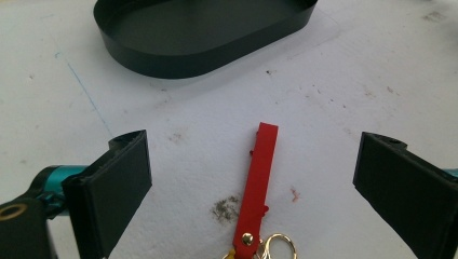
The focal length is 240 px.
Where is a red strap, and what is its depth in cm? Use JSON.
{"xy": [253, 209], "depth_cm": 17.0}
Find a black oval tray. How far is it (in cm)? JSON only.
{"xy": [172, 39], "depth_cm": 27.1}
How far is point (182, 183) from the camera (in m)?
0.181
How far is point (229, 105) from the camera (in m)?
0.230
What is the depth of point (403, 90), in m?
0.278
